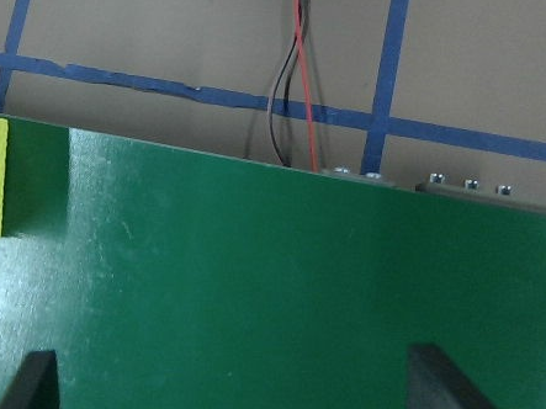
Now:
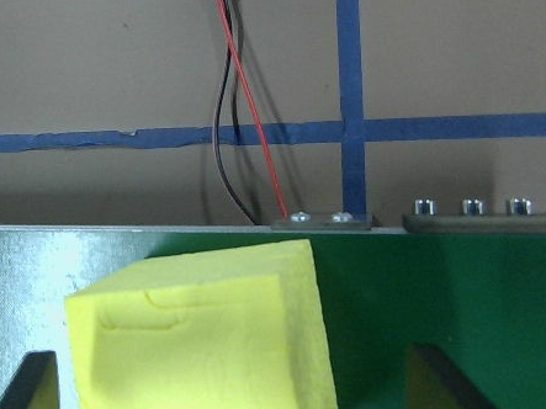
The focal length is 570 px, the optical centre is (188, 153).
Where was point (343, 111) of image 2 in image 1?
[374, 107]
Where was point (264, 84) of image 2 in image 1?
[316, 72]
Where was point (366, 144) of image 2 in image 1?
[387, 136]
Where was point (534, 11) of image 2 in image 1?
[535, 63]
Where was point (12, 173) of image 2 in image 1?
[84, 99]
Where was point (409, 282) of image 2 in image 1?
[418, 228]
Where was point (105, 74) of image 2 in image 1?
[184, 35]
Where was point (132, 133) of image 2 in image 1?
[197, 88]
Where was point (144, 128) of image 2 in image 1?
[208, 86]
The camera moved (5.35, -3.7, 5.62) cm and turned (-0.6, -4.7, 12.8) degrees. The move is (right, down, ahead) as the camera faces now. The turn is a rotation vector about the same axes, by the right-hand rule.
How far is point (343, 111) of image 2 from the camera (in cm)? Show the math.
Same point in image 1: (374, 107)
Lens distortion: small
Without the rotation = (374, 107) rotated by (0.6, 4.7, -12.8) degrees = (411, 53)
Shift in x = 411 − 343 = 68 px
Pixels from centre = 411 − 188 = 223 px
Depth = (focal length × move right − pixels from centre × move ahead) ÷ shift = (570 × 5.35 − 223 × 5.62) ÷ 68 = (3049.5 − 1253.26) ÷ 68 = 1796.24 ÷ 68 = 26.4 cm
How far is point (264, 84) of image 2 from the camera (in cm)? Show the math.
Same point in image 1: (316, 72)
Lens distortion: small
Without the rotation = (316, 72) rotated by (0.6, 4.7, -12.8) degrees = (344, 32)
Shift in x = 344 − 264 = 80 px
Pixels from centre = 344 − 188 = 156 px
Depth = (focal length × move right − pixels from centre × move ahead) ÷ shift = (570 × 5.35 − 156 × 5.62) ÷ 80 = (3049.5 − 876.72) ÷ 80 = 2172.78 ÷ 80 = 27.2 cm
